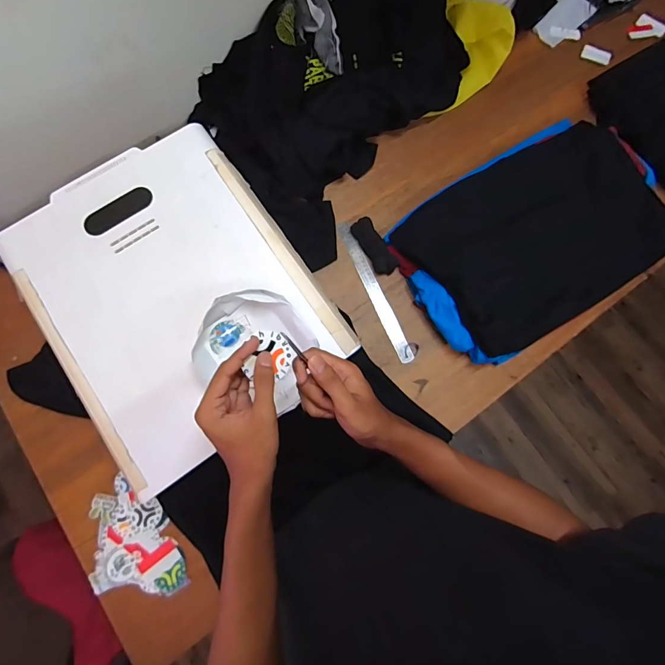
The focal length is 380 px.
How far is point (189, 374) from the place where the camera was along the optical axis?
0.57 meters

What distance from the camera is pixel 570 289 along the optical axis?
30.60 inches

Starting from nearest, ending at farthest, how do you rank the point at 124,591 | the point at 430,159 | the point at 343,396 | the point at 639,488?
the point at 343,396 < the point at 124,591 < the point at 430,159 < the point at 639,488

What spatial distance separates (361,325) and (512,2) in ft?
2.80

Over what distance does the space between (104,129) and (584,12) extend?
1.17 meters

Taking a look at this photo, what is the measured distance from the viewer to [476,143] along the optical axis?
34.29 inches

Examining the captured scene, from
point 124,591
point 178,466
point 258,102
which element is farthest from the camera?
point 258,102

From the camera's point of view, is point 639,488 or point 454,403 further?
point 639,488

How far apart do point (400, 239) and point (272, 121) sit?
359 mm

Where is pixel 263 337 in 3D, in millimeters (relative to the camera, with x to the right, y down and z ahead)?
(-73, 4, 391)

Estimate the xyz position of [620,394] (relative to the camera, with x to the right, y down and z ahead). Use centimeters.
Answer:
(115.9, 24.3, 159.9)

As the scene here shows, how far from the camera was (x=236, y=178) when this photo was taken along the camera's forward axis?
25.14 inches

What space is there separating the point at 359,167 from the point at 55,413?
798mm

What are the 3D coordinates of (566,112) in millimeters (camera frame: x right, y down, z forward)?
(544, -519, 871)

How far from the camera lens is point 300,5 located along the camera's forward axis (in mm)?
708

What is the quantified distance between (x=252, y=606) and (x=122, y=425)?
0.33 meters

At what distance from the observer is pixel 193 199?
62.0cm

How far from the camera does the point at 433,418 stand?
754 mm

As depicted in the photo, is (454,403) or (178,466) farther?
(454,403)

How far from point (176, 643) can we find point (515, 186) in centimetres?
104.5

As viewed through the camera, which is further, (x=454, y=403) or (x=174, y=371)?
(x=454, y=403)

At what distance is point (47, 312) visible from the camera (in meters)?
0.57

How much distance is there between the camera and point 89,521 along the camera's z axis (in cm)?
68.6
